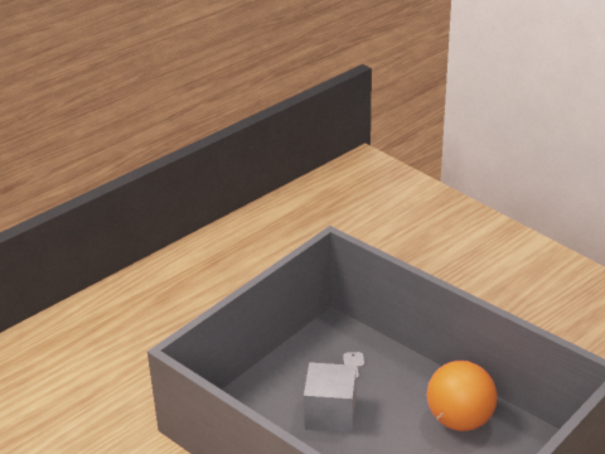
Input: What is the true 3D distance from the cube seen at (329,397) to point (308,319)? Tell me briefly.
Output: About 0.19 m, straight-line.
Input: What's the distance from my viewpoint to the cube seen at (329,397)? Tell me briefly.
Output: Somewhere near 1.19 m.
Input: I want to know how far point (555,300) is from point (334,338). Answer in a sentence.
Output: I get 0.29 m.
Input: how far away is point (347,256) from the camera in this shot
Tell me briefly.
Output: 1.33 m from the camera.
Input: What's the depth of point (308,319) in this frame? Tell me briefly.
Output: About 1.37 m.
Input: How far from the camera would you say point (343,227) is? Tell me briefly.
Output: Somewhere near 1.55 m.
